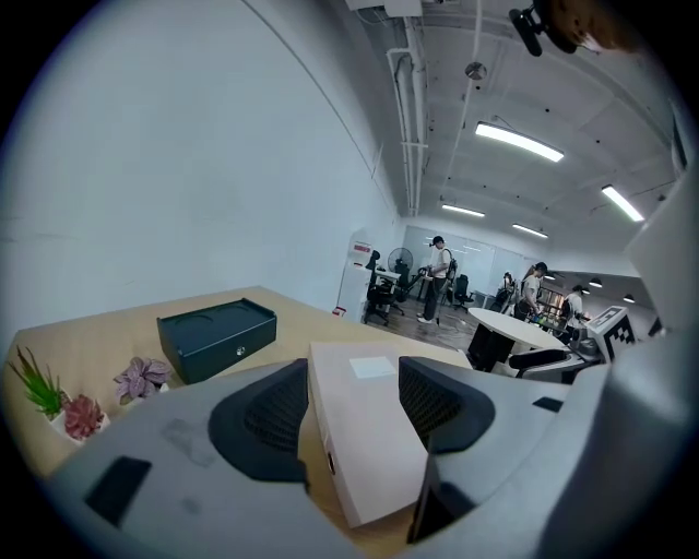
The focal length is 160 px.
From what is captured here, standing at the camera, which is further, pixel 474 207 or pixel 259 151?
pixel 474 207

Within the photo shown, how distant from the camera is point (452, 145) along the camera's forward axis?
2.50 m

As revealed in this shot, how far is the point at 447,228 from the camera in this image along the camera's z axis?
4.44 metres

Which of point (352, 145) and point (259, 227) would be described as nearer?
point (259, 227)

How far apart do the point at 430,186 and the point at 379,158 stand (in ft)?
9.00

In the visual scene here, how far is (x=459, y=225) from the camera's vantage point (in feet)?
14.15

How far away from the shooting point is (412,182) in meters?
2.93

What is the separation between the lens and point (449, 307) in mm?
4635

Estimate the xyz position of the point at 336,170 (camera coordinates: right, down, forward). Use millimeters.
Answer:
(-133, -910, 1245)

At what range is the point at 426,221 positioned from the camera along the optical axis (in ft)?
15.04

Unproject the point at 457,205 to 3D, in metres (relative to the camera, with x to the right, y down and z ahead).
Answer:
(3.066, -2.138, 4.147)

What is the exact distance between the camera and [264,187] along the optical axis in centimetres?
69.9

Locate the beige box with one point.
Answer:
(365, 438)

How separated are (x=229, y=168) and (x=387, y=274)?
2.75 metres

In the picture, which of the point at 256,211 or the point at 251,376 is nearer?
the point at 251,376

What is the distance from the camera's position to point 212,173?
17.62 inches

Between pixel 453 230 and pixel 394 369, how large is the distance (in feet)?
17.33

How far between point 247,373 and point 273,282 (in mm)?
977
